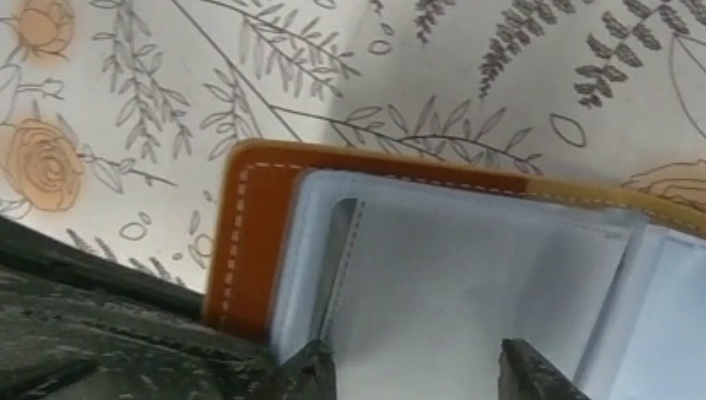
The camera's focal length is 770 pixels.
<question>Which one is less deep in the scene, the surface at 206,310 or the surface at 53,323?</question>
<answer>the surface at 53,323</answer>
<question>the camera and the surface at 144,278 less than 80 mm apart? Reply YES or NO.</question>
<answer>NO</answer>
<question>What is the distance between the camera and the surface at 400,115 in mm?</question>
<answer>177 mm</answer>
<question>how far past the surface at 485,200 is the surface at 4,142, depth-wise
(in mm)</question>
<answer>93 mm</answer>
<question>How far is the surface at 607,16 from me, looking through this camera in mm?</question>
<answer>153 mm</answer>
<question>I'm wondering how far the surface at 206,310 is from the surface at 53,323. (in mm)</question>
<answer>29 mm</answer>
